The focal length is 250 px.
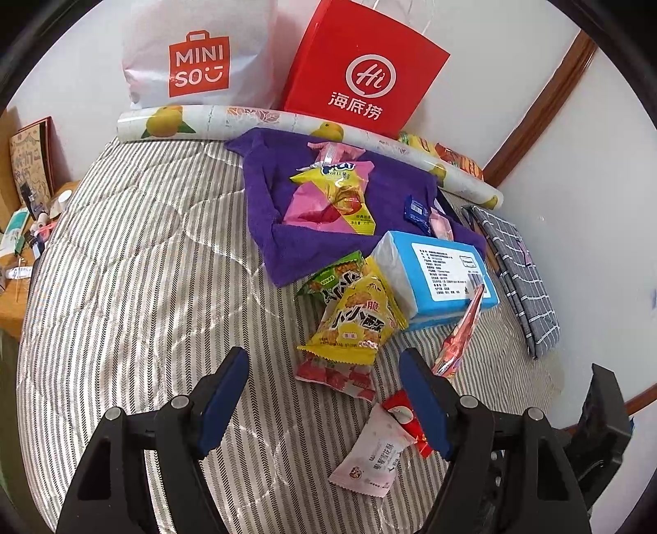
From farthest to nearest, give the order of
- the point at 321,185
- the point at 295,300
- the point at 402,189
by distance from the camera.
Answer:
the point at 402,189, the point at 321,185, the point at 295,300

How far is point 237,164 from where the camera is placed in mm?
301

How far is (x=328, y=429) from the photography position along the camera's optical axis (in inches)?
6.97

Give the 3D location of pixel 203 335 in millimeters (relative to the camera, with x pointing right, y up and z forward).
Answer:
(-95, -39, 181)

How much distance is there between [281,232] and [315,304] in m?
0.07

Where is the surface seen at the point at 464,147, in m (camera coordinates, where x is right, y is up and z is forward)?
(0.422, 0.414, 0.588)

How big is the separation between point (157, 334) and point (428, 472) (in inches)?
10.67

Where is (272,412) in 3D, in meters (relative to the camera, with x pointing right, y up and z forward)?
(-0.038, -0.095, 0.170)

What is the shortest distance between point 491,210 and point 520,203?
6.28 inches

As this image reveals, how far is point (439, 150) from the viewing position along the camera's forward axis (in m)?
0.55

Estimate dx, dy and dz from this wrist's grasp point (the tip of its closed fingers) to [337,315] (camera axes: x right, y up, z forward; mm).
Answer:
(10, 14, 46)

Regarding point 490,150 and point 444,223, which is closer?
point 444,223

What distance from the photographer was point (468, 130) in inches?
21.07

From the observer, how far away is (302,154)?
334 mm

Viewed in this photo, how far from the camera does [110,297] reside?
6.32 inches

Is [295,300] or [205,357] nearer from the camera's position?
[205,357]

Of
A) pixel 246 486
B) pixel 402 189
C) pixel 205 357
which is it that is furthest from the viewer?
pixel 402 189

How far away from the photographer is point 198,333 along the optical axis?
0.593 ft

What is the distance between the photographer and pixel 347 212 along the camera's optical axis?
0.27 meters

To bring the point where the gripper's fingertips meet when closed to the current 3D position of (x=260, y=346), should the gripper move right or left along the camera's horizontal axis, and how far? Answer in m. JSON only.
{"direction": "left", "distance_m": 0.050}

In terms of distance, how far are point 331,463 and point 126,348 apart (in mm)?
184

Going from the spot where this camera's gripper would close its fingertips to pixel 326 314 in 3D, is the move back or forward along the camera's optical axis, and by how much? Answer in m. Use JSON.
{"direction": "forward", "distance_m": 0.070}

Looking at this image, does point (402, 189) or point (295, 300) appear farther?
point (402, 189)

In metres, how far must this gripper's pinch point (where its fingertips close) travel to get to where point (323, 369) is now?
0.07

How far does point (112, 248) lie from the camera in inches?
7.11

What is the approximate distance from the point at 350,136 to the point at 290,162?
11.2cm

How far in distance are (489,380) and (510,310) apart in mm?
181
